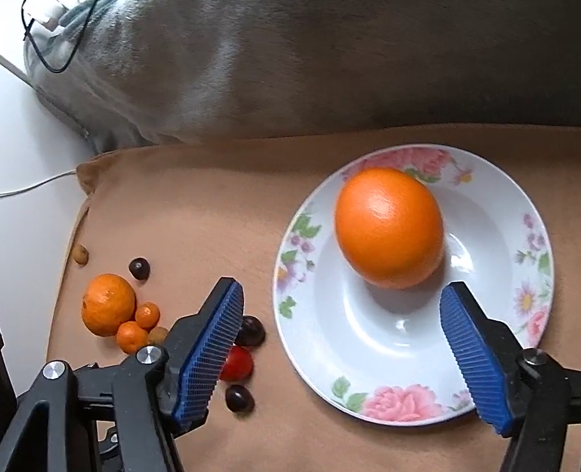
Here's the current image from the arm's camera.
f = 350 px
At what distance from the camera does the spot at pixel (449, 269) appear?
about 20.8cm
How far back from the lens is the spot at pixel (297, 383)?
about 24.6cm
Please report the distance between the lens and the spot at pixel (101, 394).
about 7.2cm
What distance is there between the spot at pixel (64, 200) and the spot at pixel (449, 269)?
about 53.4cm
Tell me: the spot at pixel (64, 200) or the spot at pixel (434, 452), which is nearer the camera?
the spot at pixel (434, 452)
